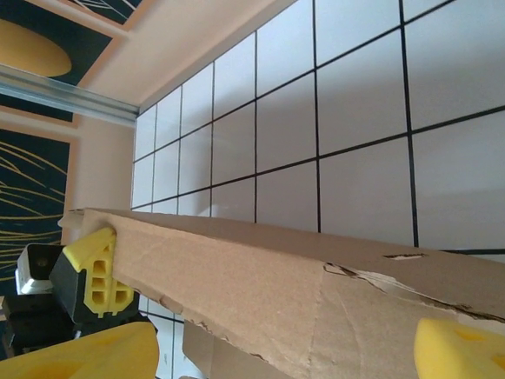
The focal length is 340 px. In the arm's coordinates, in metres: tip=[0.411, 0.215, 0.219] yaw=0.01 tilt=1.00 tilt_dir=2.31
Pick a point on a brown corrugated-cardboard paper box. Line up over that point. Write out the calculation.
Brown corrugated-cardboard paper box: pixel (302, 317)
Where the gripper would land: (373, 325)
Gap right in the image ~ -0.028 m
Gap up in the image ~ 0.002 m
Image right, in the arm's axes = (cos(yaw), sin(yaw)) = (cos(0.01), sin(0.01)) = (1.000, 0.010)
Image up, in the arm's axes = (-sin(yaw), cos(yaw)) = (-0.010, 1.000)
Move = gap right * image right + gap up * image up = -0.028 * (1.000, 0.010) + 0.002 * (-0.010, 1.000) = (-0.028, 0.002) m
Goal = tip + move = (0.411, 0.215) + (-0.028, 0.002) = (0.383, 0.217) m
Length of the move = sqrt((-0.028)**2 + 0.002**2) = 0.028 m
Lined up already (within 0.02 m)? 0.028 >= 0.02, so no
